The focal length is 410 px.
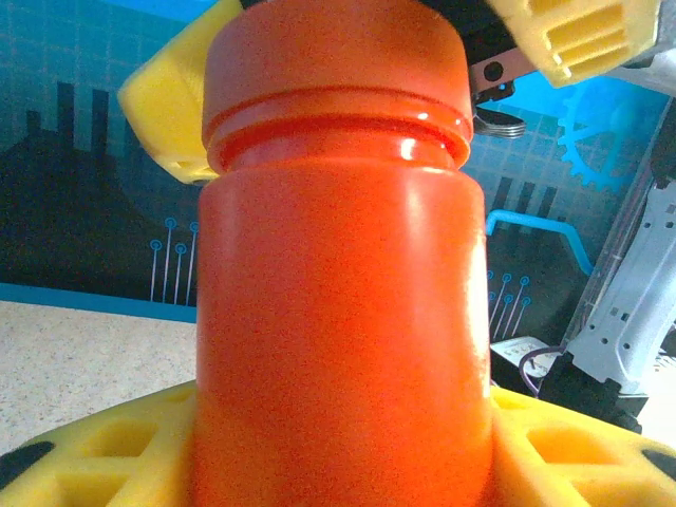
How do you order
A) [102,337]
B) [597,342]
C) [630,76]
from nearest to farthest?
[630,76], [597,342], [102,337]

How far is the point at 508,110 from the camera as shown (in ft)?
2.075

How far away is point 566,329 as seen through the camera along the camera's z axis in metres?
0.791

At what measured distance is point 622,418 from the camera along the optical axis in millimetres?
382

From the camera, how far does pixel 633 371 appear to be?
378 millimetres

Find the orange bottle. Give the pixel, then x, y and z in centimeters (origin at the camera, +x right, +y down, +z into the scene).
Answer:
(338, 317), at (0.0, 0.8, 5.2)

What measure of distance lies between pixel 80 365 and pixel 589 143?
80.3 cm

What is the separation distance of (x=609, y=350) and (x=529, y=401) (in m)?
0.393

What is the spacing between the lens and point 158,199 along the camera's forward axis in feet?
1.991

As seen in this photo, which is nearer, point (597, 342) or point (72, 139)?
point (597, 342)

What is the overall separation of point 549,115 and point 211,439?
72.5 centimetres

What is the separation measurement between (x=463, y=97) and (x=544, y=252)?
748 millimetres

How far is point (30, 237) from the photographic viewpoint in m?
0.600

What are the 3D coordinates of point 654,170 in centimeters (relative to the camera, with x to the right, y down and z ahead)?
(29.7, -7.7, 38.2)

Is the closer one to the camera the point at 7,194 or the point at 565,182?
the point at 7,194

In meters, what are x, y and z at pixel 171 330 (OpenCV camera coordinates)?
(-0.237, 0.110, 0.585)

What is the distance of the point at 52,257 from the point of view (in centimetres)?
61.5

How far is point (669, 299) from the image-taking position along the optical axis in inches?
14.40
